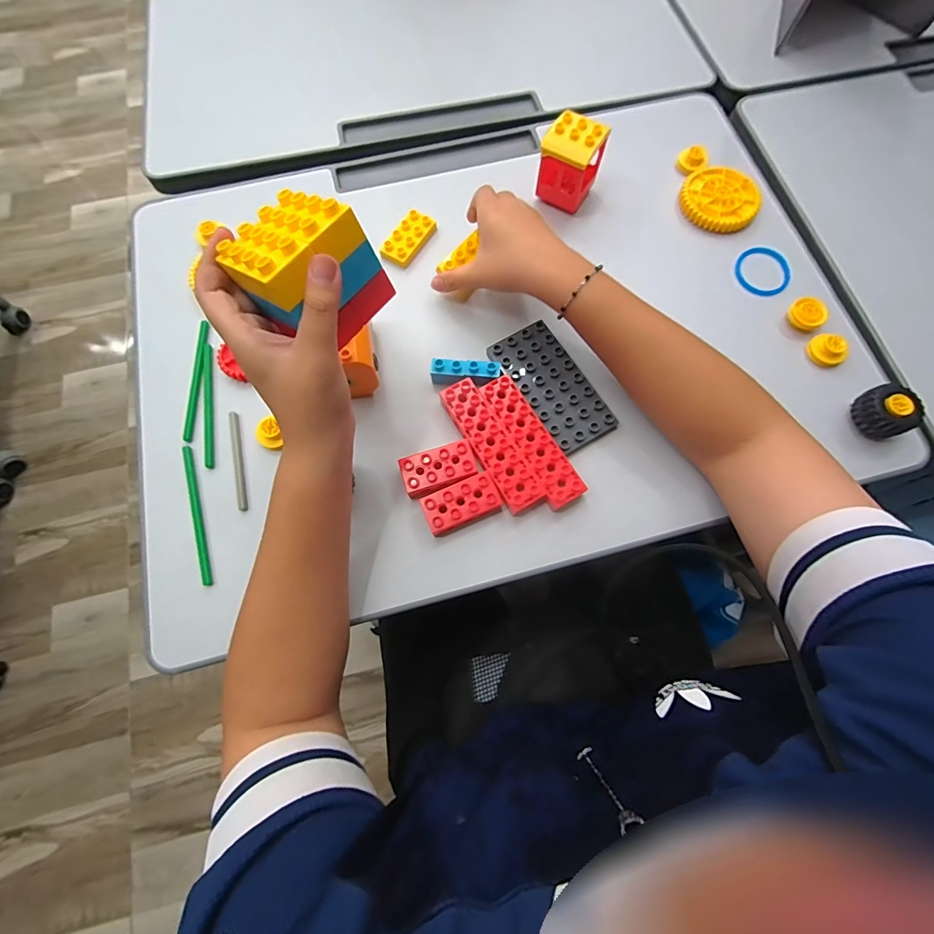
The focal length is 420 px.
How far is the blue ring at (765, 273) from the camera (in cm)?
43.5
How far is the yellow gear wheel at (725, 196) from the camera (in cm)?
46.0
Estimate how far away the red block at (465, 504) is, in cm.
35.5
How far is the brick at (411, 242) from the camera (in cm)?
44.4
